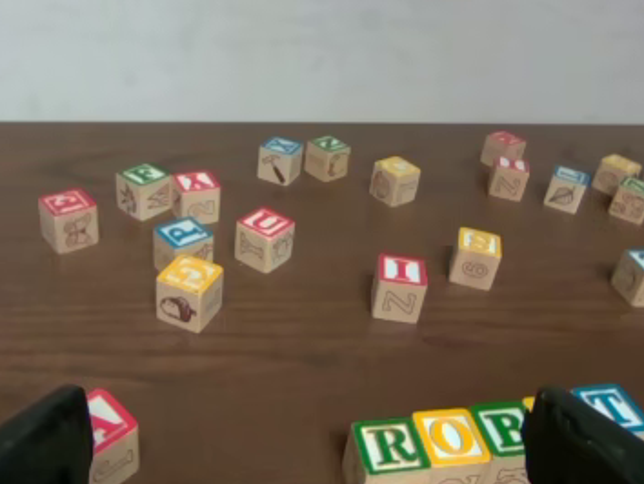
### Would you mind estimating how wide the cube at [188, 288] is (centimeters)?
Probably around 3.9cm.

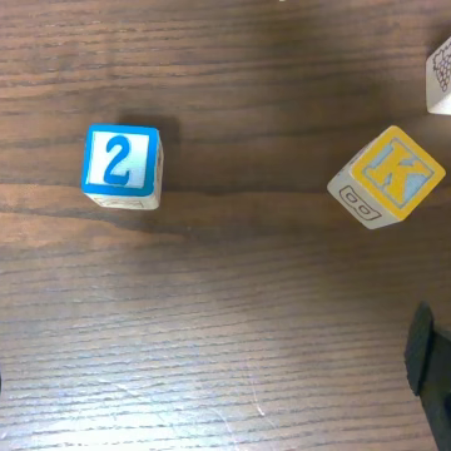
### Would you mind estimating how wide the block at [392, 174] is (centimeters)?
Probably around 4.0cm.

